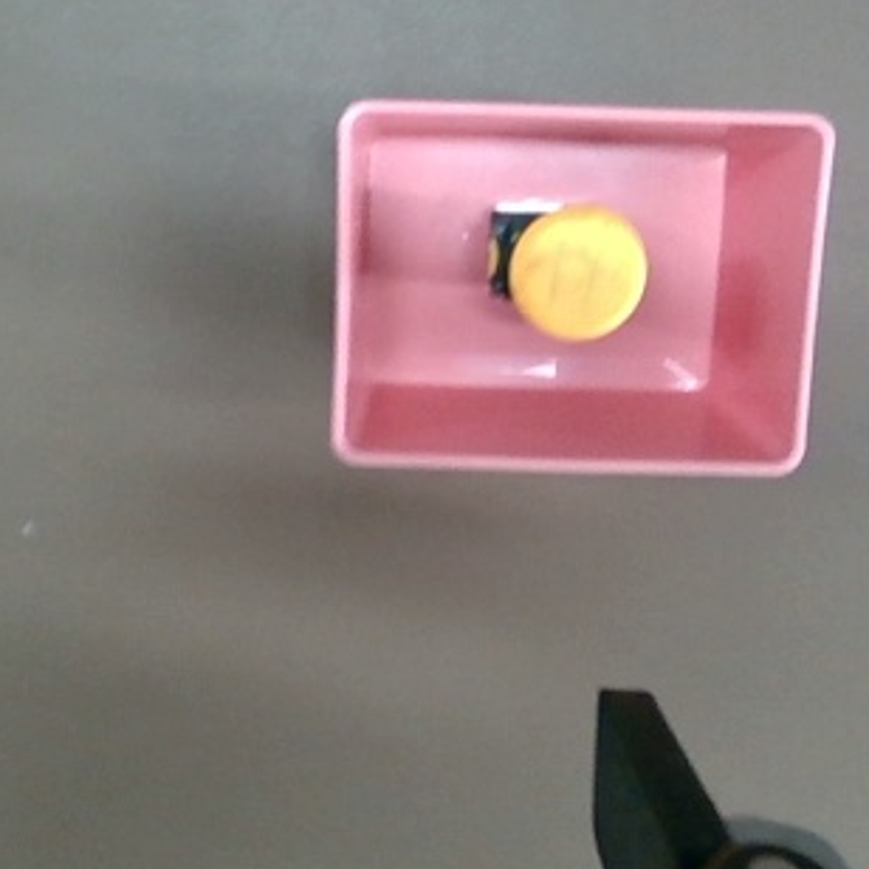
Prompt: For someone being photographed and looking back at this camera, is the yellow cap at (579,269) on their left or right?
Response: left

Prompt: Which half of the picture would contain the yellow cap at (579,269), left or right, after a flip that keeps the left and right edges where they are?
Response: right

